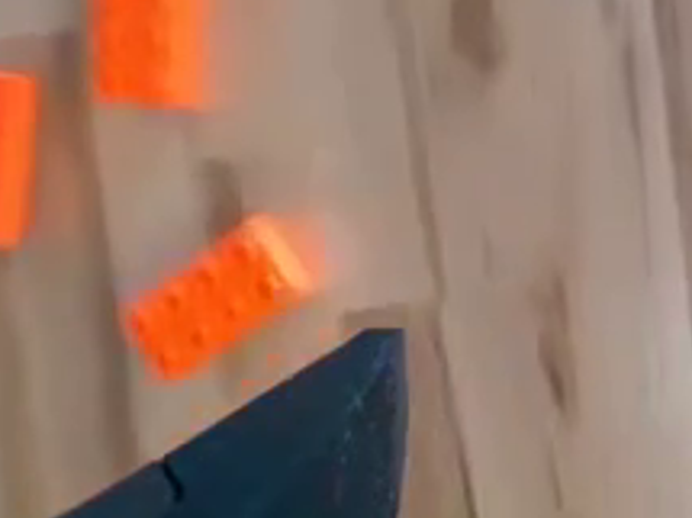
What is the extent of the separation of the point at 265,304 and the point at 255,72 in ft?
0.283

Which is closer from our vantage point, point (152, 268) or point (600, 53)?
point (600, 53)

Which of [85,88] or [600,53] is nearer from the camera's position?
[600,53]

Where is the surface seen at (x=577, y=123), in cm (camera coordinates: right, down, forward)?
(8.3, -4.8, 36.4)

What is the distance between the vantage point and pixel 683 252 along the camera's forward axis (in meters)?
0.358

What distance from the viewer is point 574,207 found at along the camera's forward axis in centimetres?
36.9

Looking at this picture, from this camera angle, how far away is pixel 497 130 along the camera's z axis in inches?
14.71

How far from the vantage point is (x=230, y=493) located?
75 mm

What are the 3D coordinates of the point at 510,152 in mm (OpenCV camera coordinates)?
(60, -38, 373)

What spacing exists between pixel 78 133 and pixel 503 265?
0.172 metres

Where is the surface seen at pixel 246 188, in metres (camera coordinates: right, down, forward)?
(-0.035, -0.027, 0.408)

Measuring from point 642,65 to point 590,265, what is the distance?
0.074 meters

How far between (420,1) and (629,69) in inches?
3.15

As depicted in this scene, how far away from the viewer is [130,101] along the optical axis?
397 mm

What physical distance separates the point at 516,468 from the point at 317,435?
32.1cm

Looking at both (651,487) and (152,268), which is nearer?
(651,487)

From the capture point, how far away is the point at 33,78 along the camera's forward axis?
0.430 metres

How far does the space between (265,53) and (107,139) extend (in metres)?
0.072

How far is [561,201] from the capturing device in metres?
0.370

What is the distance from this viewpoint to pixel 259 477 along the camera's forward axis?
0.250 ft

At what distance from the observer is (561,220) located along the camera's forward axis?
0.371 meters
